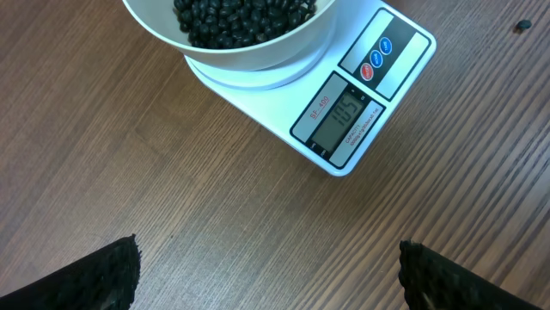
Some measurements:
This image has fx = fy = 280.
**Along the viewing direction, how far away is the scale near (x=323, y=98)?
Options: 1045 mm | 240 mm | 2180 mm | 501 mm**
240 mm

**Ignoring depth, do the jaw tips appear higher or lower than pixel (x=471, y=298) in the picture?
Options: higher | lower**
higher

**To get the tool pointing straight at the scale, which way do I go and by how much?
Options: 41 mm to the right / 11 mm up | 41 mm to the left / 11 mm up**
41 mm to the right / 11 mm up

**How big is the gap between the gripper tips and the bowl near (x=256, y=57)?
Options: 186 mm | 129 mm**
129 mm

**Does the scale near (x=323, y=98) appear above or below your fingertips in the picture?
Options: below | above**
above

